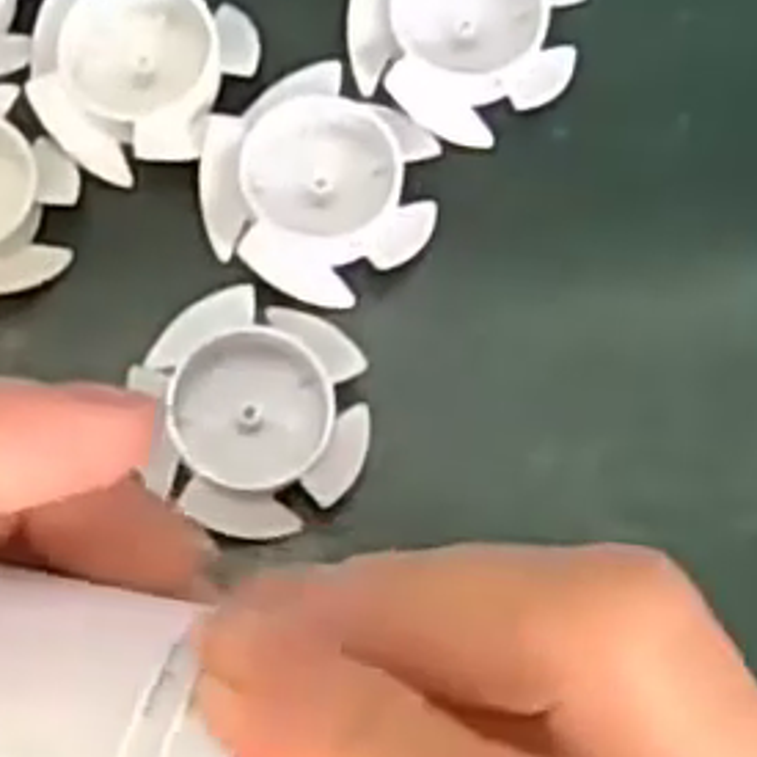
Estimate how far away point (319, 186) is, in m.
0.285
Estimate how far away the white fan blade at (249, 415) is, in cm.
28.2
